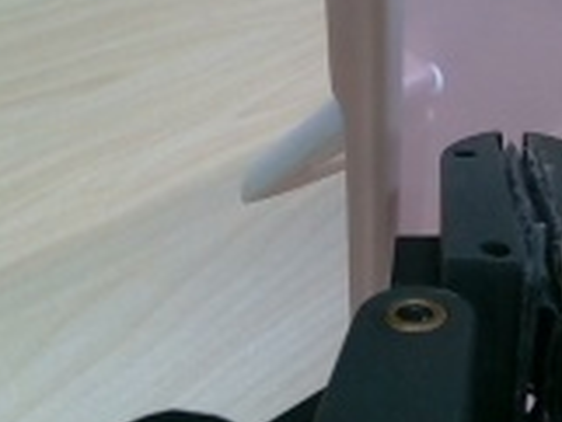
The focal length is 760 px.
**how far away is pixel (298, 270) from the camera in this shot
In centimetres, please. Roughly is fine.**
35

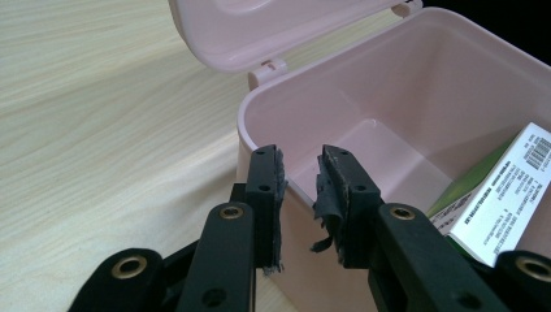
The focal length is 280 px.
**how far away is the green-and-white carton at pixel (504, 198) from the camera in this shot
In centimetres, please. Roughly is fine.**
16

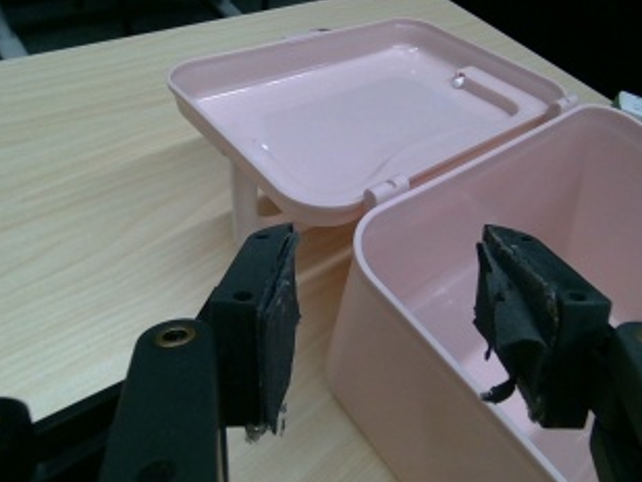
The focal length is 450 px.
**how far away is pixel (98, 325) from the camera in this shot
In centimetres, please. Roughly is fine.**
27

